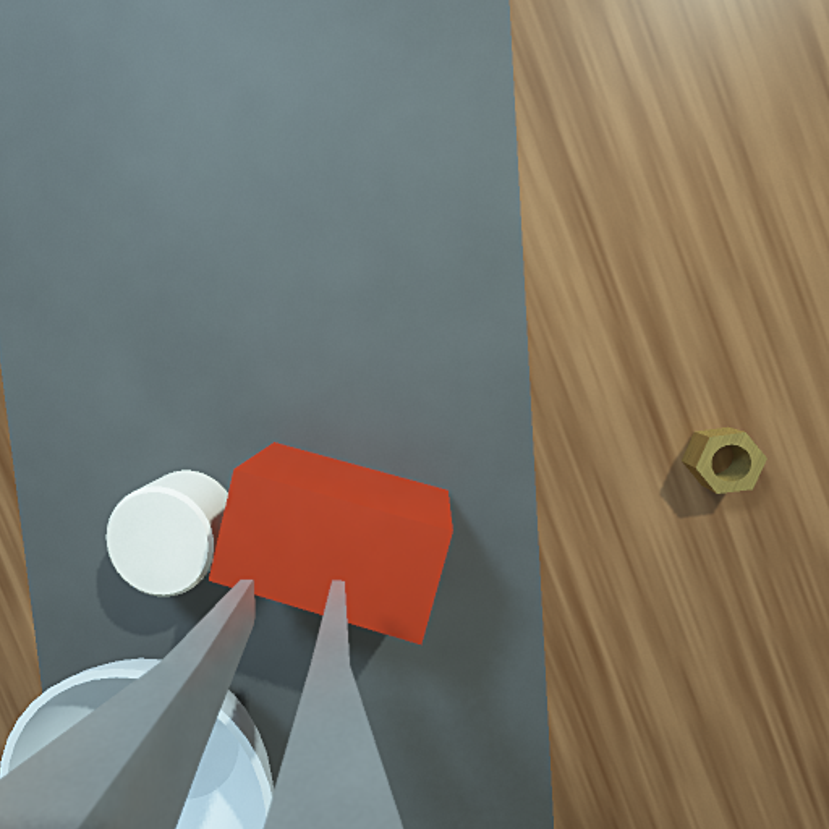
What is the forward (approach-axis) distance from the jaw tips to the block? 1.9 cm
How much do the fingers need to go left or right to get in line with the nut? right: 14.4 cm
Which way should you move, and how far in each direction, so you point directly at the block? right: 0.9 cm, up: 1.0 cm
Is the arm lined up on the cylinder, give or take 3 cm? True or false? false
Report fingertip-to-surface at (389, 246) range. 11.9 cm
